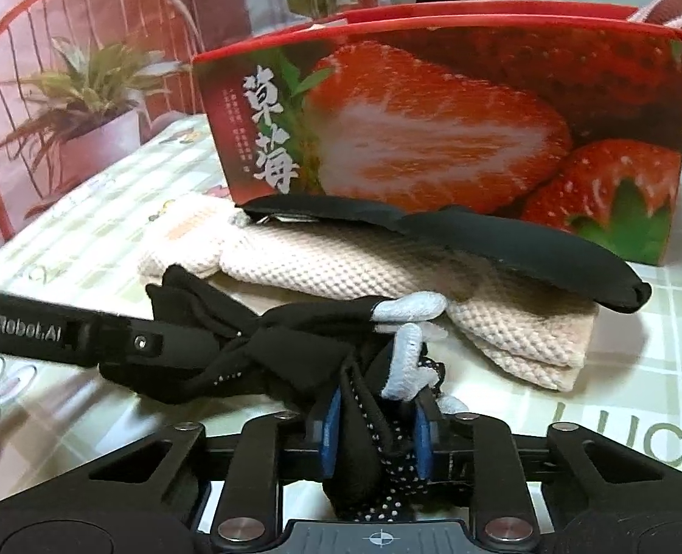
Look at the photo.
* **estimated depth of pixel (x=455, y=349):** 21.7 cm
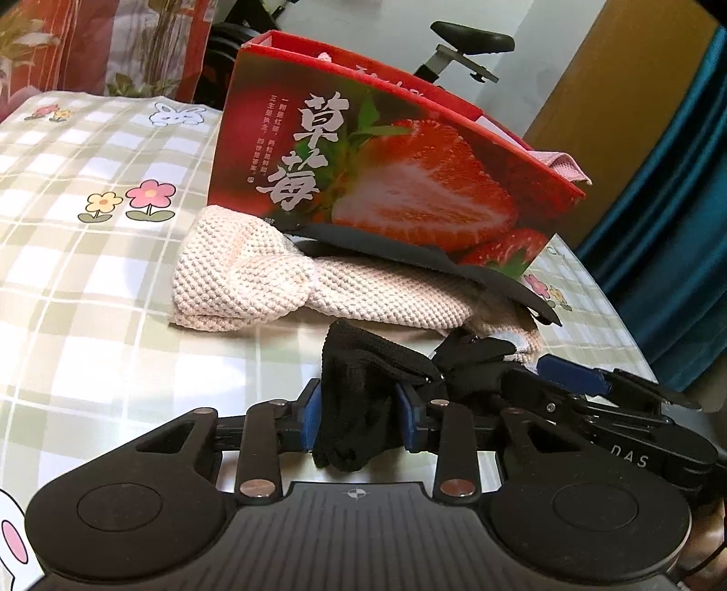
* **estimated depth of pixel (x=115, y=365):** 13.3 cm
